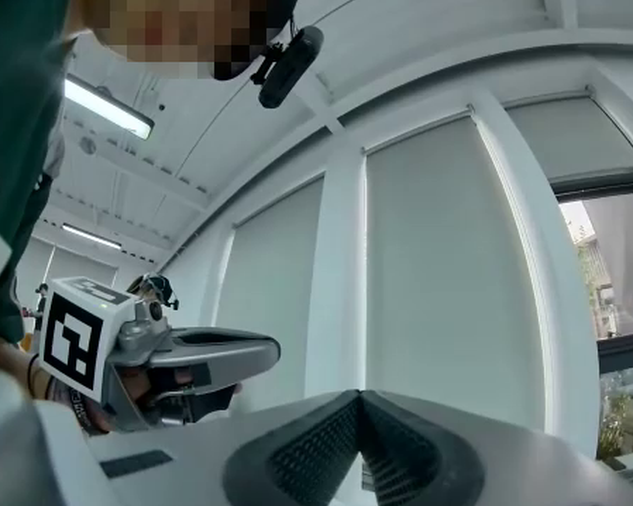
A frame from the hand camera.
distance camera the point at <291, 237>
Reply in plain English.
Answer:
The distance between the lens and the point at <291, 237> is 1.56 m.
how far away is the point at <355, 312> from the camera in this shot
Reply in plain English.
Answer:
Judging by eye, the point at <355, 312> is 0.92 m from the camera.
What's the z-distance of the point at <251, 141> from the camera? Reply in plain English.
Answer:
The image puts the point at <251, 141> at a depth of 1.75 m.
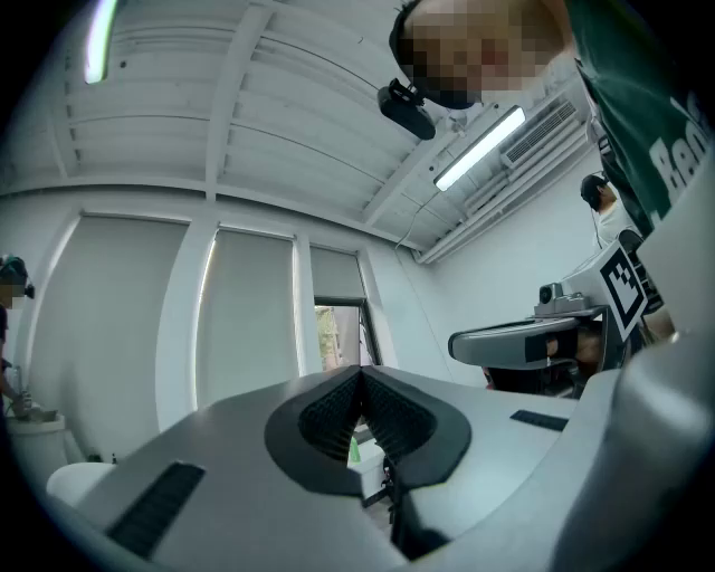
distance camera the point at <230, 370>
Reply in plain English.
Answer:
The distance between the lens and the point at <230, 370> is 0.90 m.
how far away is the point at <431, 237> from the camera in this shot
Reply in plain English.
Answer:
Judging by eye, the point at <431, 237> is 2.73 m from the camera.
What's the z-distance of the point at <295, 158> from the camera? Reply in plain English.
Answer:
The image puts the point at <295, 158> at a depth of 1.20 m.
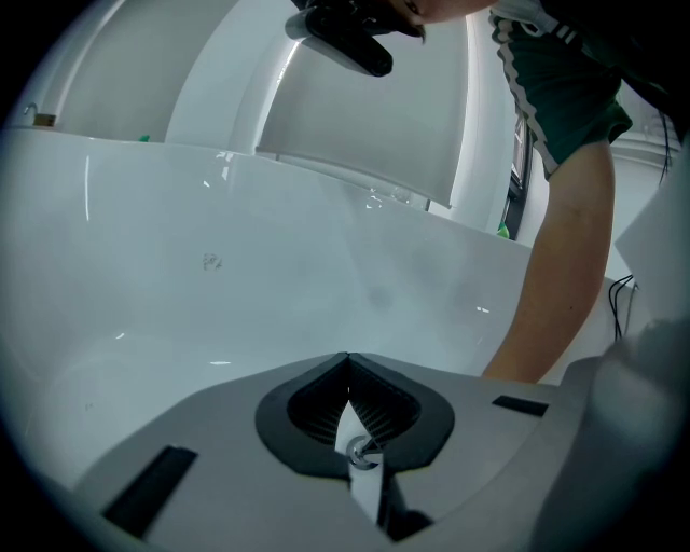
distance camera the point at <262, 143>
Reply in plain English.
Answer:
The distance between the lens and the point at <262, 143> is 0.38 m.
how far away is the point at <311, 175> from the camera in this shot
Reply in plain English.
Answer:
Judging by eye, the point at <311, 175> is 0.25 m from the camera.
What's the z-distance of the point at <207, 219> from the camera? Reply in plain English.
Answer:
The image puts the point at <207, 219> at a depth of 0.23 m.
